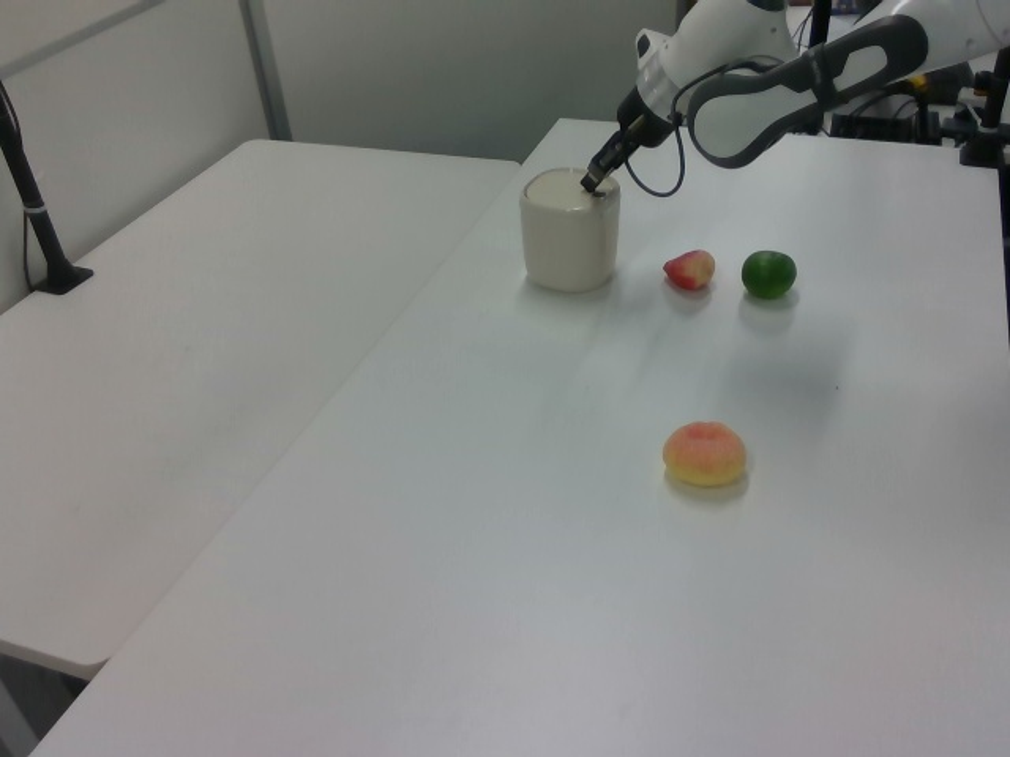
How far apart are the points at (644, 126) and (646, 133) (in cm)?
0.9
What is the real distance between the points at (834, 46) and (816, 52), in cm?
1.8
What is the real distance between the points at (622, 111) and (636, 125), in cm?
3.0
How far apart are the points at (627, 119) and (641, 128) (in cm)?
2.3
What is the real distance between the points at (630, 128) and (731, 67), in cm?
15.3
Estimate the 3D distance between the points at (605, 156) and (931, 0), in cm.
43.1
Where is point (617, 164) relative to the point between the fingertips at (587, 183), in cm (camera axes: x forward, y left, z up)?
-6.6, -3.4, 1.2
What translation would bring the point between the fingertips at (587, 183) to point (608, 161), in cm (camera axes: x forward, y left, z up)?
-10.2, -1.8, 0.8
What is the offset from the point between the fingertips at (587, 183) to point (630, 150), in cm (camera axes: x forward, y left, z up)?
-9.1, -4.8, 2.5
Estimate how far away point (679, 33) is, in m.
1.120
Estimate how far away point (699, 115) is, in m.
1.050
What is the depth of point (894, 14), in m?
0.930
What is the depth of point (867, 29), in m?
0.942
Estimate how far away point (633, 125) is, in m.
1.209
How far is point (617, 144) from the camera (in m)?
1.237
